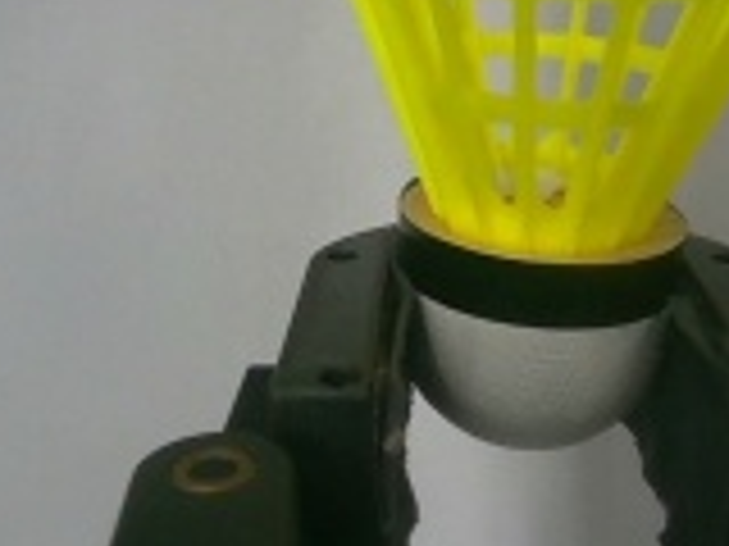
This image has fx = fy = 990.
<question>I need to know if the point at <134, 2> is closer than 10 cm to the camera. True or false?</question>
<answer>false</answer>
<question>Is the point at <189, 220> in excess of 10 cm from the lens? True or false?</question>
<answer>true</answer>
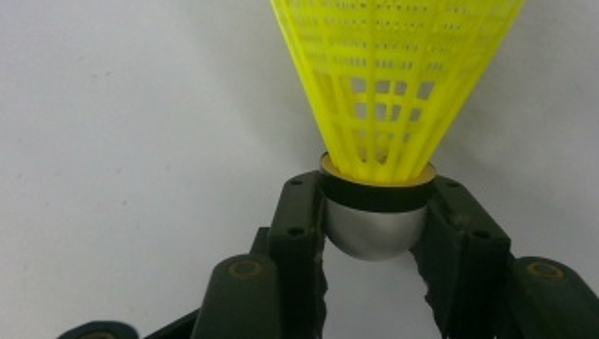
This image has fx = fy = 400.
<question>I need to know if the point at <222, 17> is closer than 5 cm to the camera. True or false?</question>
<answer>false</answer>
<question>Is the point at <8, 94> in excess of 7 cm from the lens? True or false?</question>
<answer>true</answer>
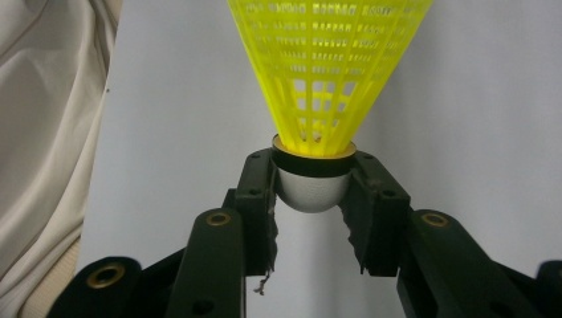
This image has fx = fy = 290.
<question>I need to know if the point at <123, 130> is closer than 40 cm to the camera. True or false?</question>
<answer>true</answer>
<question>Is the point at <146, 68> in excess of 40 cm from the lens? True or false?</question>
<answer>false</answer>
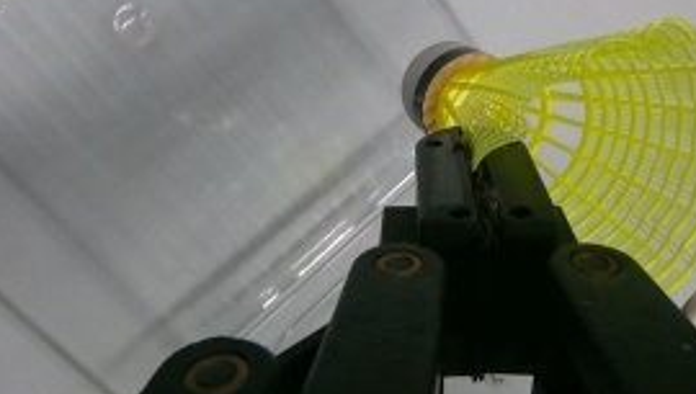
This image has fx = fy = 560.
<question>I need to know if the point at <63, 57> is closer than 30 cm to the camera. True or false?</question>
<answer>true</answer>
<question>Is the point at <158, 333> in excess of 34 cm from the lens? True or false?</question>
<answer>false</answer>
